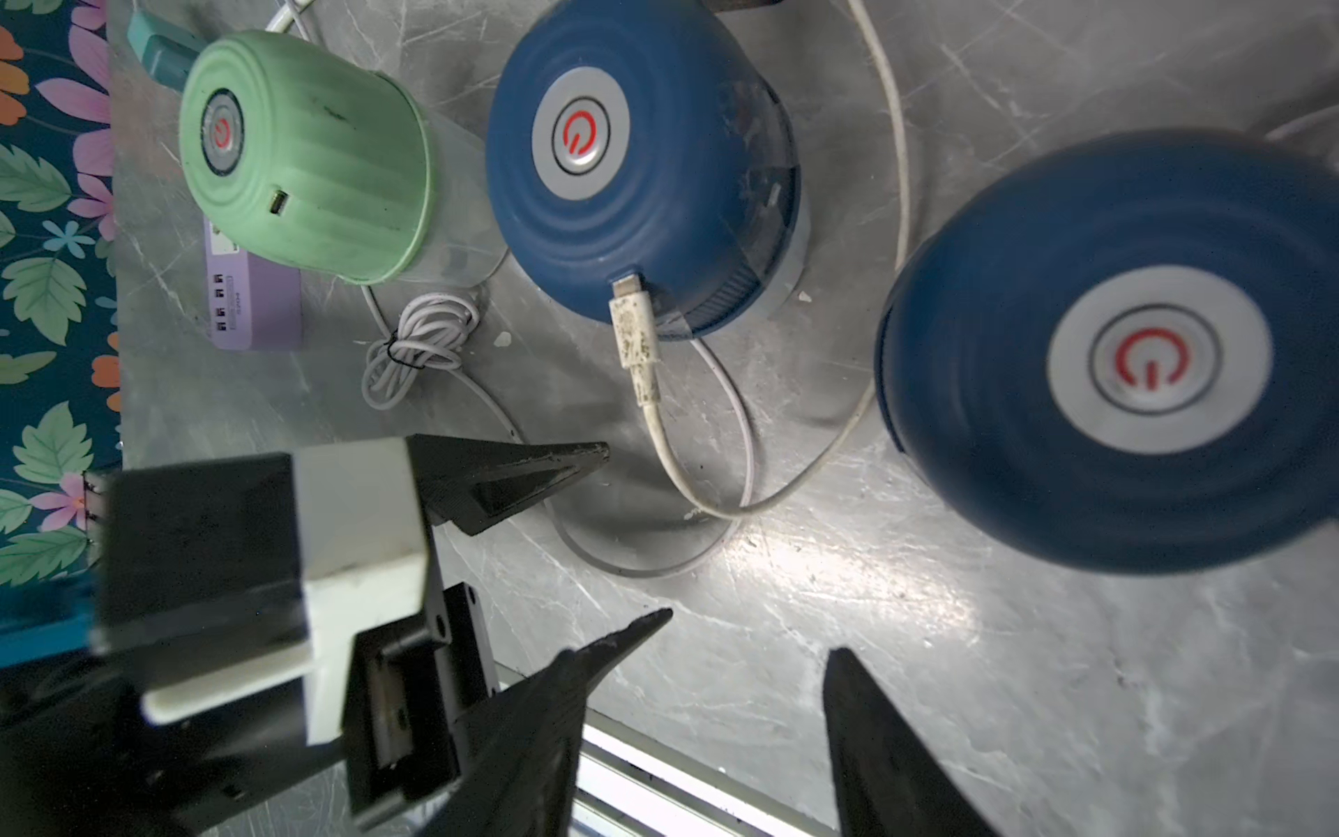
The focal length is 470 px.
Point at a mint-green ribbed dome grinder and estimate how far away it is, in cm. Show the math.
Location: (311, 158)
Edge pixels: (307, 269), (379, 72)
Span in pixels = sqrt((379 - 307)^2 + (269 - 72)^2) = 210 px
True span ≈ 8.3 cm
Distance = focal length * true span / span in pixels = 470 * 8.3 / 210 = 18.6 cm
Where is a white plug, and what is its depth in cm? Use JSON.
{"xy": [634, 318], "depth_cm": 11.8}
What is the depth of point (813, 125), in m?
0.203
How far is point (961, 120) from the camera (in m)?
0.182
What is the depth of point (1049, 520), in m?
0.090
